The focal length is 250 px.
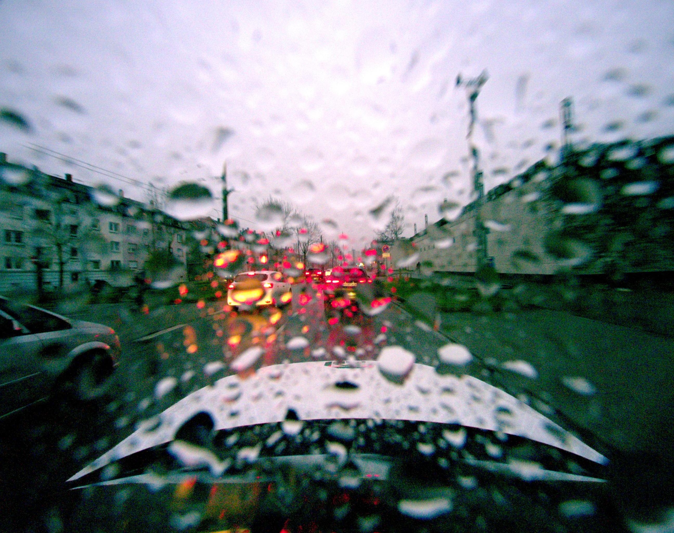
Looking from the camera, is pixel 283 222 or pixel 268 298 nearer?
pixel 268 298

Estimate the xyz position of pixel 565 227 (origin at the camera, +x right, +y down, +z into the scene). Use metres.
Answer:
(10.94, -1.83, 12.30)

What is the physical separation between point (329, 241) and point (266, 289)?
9.11ft

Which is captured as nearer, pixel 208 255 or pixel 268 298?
pixel 268 298

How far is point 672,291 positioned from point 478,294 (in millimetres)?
6219

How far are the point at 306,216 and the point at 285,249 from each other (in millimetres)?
29580

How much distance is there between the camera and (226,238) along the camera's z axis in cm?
1481

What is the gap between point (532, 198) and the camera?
47.5ft

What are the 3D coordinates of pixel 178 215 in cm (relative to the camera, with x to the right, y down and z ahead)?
(-1681, -500, 2599)

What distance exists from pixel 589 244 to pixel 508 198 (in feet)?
19.8

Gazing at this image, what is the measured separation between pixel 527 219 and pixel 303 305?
47.9 ft

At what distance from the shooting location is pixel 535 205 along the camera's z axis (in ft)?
46.9

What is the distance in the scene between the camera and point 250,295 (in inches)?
342

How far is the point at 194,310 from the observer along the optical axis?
1018 cm

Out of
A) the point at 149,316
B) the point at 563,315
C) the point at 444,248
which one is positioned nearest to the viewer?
the point at 563,315

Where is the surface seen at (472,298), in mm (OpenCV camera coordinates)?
(4423, 1134, 8531)

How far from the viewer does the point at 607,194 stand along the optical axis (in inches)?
472

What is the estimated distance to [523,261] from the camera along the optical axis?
15.7m

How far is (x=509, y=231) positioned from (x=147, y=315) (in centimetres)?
2100

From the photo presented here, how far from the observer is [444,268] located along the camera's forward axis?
3018 centimetres

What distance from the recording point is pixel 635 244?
11856mm

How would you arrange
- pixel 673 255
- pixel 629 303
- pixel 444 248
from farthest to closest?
1. pixel 444 248
2. pixel 673 255
3. pixel 629 303

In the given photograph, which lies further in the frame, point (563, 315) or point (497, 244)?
point (497, 244)
